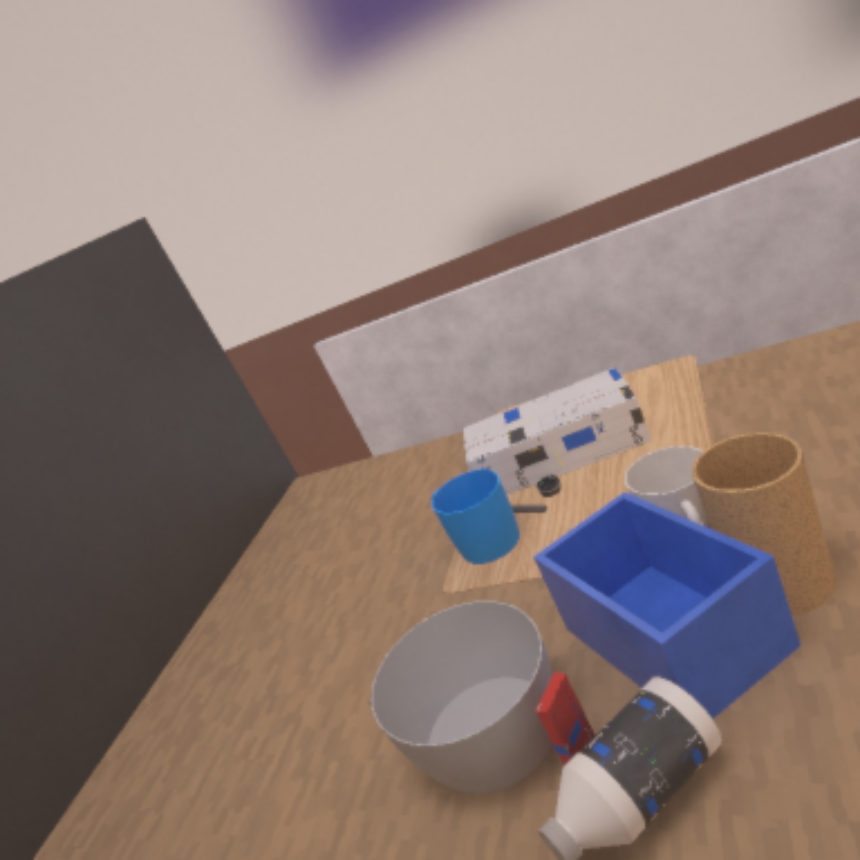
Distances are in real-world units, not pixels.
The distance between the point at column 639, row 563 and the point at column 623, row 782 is 0.281 m.
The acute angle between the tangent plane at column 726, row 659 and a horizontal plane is 90 degrees.
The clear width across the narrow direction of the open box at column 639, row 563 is 0.103 m.
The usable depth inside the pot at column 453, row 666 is 0.085 m.
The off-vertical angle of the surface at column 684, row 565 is 0 degrees.
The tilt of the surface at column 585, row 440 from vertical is 0 degrees.
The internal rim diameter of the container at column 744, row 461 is 0.081 m.
